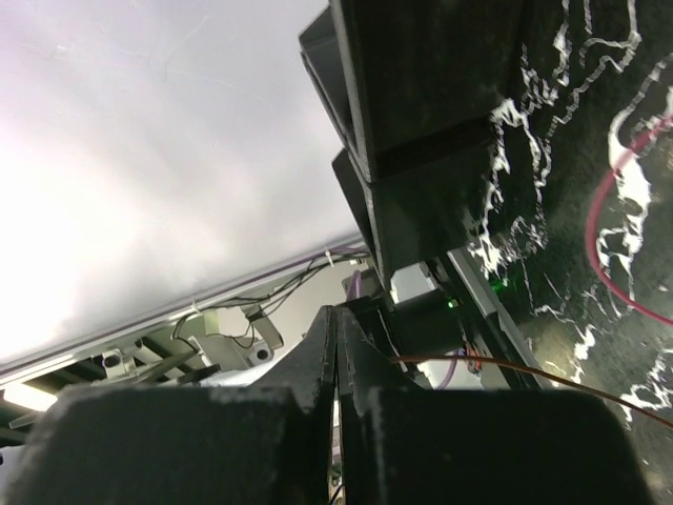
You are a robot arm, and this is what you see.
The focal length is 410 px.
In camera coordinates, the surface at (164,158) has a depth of 528 millimetres.
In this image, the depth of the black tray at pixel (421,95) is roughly 181 millimetres.
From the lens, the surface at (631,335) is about 174 millimetres away.
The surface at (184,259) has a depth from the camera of 692 millimetres.
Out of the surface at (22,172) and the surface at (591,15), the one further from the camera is the surface at (22,172).
